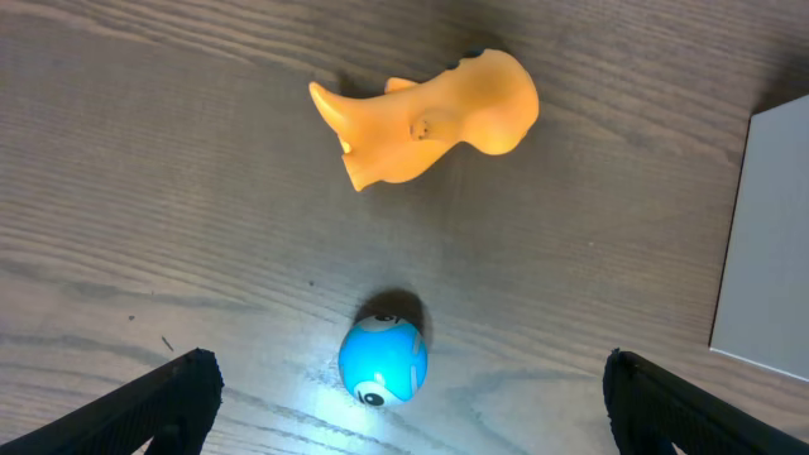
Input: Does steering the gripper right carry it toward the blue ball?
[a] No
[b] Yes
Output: [a] No
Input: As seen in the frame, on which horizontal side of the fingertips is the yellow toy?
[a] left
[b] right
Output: [b] right
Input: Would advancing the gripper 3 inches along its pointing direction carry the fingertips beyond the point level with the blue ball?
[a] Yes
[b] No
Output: [b] No
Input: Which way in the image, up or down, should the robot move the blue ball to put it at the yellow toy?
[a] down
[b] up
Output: [b] up
